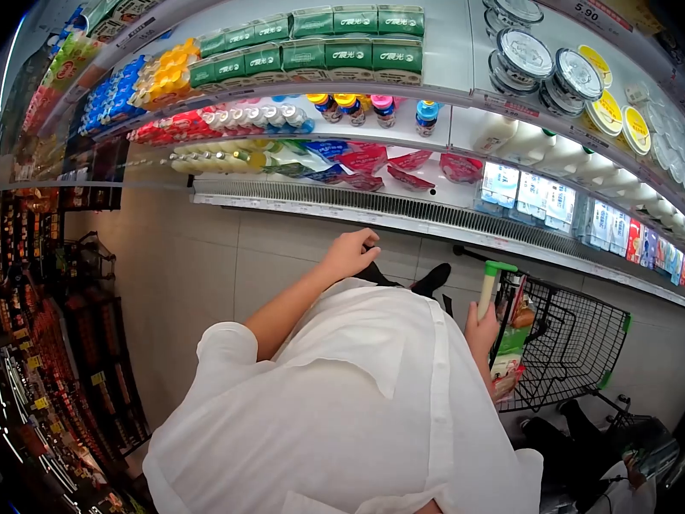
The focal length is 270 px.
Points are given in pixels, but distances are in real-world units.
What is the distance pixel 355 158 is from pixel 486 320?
0.679 meters

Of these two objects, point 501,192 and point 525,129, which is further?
point 501,192

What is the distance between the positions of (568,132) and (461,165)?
0.574 m

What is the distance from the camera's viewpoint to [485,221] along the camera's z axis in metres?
1.010

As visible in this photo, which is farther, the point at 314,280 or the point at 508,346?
the point at 508,346

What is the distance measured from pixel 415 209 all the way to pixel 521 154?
21.44 inches

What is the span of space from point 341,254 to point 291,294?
0.128m

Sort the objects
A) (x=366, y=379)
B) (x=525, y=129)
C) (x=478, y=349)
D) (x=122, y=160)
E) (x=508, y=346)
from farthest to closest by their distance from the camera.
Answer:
(x=122, y=160), (x=508, y=346), (x=478, y=349), (x=525, y=129), (x=366, y=379)

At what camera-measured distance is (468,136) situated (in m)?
0.651

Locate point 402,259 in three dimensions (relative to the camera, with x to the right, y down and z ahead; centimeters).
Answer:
(36.5, 1.6, 159.9)

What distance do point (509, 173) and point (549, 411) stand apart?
191.1 cm

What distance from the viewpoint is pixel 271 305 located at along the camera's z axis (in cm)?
47.8

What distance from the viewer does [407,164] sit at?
92.5cm

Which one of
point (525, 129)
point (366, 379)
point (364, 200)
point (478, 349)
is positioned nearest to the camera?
point (366, 379)

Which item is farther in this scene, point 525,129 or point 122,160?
point 122,160

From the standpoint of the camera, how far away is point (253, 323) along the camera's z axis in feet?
1.541

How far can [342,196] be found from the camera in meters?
1.147

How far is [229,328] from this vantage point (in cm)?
32.9

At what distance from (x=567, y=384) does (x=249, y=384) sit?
4.086 ft

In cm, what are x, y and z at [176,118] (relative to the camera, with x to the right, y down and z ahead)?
(-56.8, -48.4, 68.9)

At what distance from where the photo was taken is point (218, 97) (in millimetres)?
449

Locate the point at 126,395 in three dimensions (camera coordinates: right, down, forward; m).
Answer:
(-3.517, 2.183, 2.753)

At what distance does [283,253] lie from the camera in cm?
168.4
